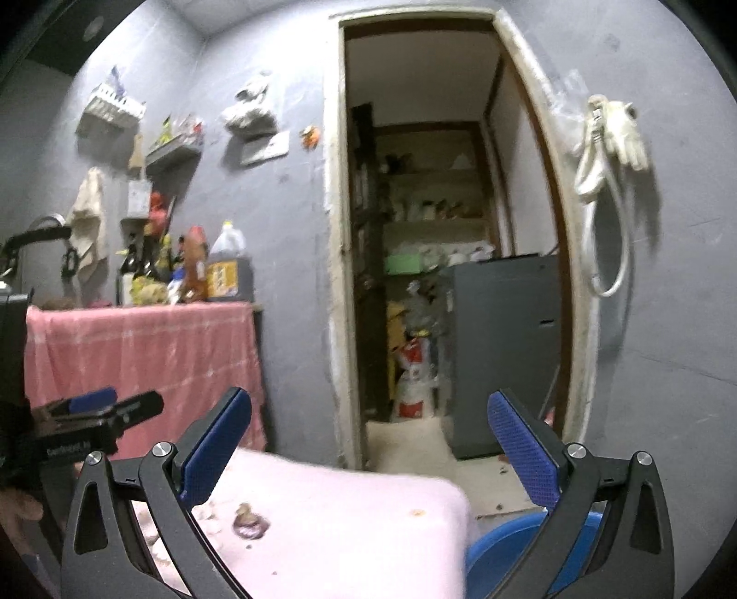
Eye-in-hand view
I want the one farther from the camera, the pink table at pixel x=350, y=521 or the spot at pixel x=377, y=124.
Answer:
spot at pixel x=377, y=124
Please tell me the depth of the spot at pixel x=238, y=227 as seen from the camera. (in cm)
Answer:
79.3
Can you estimate how far the purple scrap at pixel x=251, y=528 is from the pink table at pixel x=350, y=521 in cm?
Answer:
10.8
How far does the camera sit from the spot at pixel x=444, y=526 in cm?
Answer:
22.1
How much farther off is the spot at pixel x=251, y=435 than the purple scrap at pixel x=251, y=528 in cm?
Answer:
42.5
Work out how far the spot at pixel x=363, y=186 is from the camera's viewpoint. (in cm)
Answer:
157.0
Tell me the distance from the viewpoint to the spot at pixel x=402, y=173. (in cm)
Answer:
192.6
How far is the spot at pixel x=377, y=124 to the spot at pixel x=251, y=435 in cm?
Answer:
221.5
